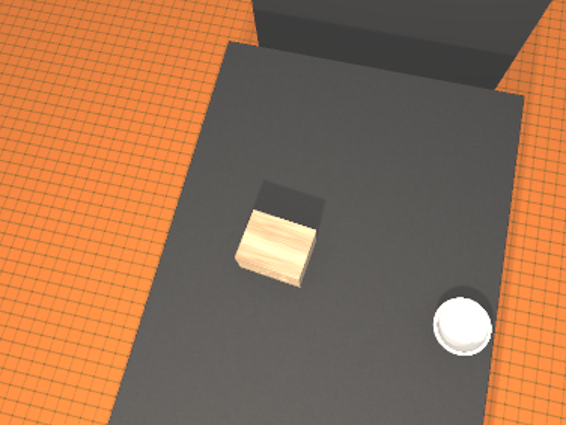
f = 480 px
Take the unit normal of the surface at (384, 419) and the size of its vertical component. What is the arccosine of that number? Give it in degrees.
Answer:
0
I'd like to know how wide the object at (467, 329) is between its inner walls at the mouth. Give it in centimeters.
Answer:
7.2
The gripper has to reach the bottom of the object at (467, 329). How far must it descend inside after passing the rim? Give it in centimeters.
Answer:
1.7
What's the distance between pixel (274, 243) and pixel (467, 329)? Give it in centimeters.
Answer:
30.3
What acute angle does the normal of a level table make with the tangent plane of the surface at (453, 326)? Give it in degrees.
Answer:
90
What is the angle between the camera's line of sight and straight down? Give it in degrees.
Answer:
19
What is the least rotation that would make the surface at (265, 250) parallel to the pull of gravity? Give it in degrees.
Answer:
90
